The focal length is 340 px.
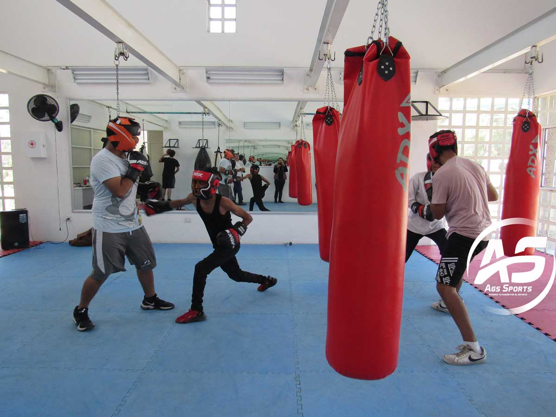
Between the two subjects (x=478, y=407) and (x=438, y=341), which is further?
(x=438, y=341)

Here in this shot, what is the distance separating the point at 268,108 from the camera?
22.5 feet

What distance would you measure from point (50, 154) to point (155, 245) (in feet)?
8.31

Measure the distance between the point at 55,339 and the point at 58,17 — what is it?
5.19m

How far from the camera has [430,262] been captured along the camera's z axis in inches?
211

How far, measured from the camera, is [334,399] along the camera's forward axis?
85.2 inches

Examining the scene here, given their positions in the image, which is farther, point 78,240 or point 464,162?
point 78,240

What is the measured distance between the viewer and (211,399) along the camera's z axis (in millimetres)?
2162

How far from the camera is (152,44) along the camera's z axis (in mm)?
4586

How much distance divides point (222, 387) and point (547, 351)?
261 centimetres

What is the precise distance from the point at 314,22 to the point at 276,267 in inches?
153

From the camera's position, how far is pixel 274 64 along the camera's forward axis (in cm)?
586

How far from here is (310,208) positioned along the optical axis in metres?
6.59

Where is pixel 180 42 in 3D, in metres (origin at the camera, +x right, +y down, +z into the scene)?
(-1.59, -2.70, 5.59)

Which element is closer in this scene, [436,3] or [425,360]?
[425,360]

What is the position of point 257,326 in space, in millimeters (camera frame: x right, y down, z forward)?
(-186, 1090, 3174)

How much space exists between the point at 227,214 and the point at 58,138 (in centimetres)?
481

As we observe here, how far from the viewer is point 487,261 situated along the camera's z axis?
5.43 metres

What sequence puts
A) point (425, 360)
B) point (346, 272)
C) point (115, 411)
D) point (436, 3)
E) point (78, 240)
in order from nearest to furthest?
point (346, 272) < point (115, 411) < point (425, 360) < point (436, 3) < point (78, 240)

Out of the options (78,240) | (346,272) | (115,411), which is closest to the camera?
(346,272)

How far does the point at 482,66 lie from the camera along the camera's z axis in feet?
15.9

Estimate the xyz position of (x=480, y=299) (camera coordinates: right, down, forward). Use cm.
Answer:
(231, 103, 391)

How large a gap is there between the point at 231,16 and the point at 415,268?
5.03m
